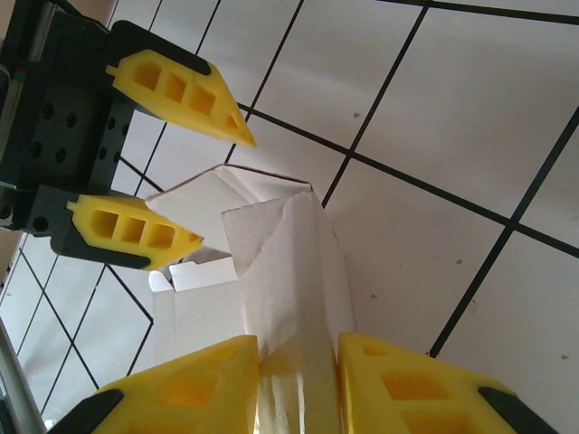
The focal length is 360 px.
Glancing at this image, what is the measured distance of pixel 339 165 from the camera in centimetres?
23.2

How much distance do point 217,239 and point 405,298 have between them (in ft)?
0.359

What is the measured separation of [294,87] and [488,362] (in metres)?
0.211

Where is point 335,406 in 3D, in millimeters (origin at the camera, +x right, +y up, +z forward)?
(11, -45, 85)

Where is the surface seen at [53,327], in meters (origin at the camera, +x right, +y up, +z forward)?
(-0.274, -0.124, 0.411)

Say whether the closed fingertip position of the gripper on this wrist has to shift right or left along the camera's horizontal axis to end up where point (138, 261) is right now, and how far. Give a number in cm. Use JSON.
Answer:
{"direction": "left", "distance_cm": 6.8}

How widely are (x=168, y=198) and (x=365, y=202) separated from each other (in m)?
0.123

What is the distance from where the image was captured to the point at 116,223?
16.0 centimetres

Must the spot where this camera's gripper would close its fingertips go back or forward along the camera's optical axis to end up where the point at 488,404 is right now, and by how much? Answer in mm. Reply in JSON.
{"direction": "back", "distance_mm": 36}

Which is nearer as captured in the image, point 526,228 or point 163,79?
point 163,79

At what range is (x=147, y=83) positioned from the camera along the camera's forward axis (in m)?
0.152

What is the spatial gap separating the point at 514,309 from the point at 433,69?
13.8 centimetres

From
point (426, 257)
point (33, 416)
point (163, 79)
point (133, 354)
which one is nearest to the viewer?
point (163, 79)

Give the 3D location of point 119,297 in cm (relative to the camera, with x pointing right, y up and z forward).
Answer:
(-16.5, -7.4, 34.7)

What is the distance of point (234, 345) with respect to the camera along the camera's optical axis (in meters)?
0.082

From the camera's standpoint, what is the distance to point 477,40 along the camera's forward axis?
195 millimetres

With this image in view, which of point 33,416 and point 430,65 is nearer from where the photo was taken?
point 430,65

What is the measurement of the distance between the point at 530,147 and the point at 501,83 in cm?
3.8

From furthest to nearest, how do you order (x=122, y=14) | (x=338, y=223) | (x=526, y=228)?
(x=122, y=14) → (x=338, y=223) → (x=526, y=228)

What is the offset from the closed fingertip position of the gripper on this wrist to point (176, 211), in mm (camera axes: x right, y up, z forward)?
(-47, 38, 48)

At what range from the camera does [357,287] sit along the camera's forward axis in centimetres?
21.3

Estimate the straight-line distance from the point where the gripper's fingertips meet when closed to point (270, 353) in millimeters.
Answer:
7

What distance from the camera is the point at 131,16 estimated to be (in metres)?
0.417

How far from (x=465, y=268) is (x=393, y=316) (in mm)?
46

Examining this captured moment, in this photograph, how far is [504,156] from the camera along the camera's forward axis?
0.179 metres

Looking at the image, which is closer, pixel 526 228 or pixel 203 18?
pixel 526 228

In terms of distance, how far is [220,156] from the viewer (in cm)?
29.6
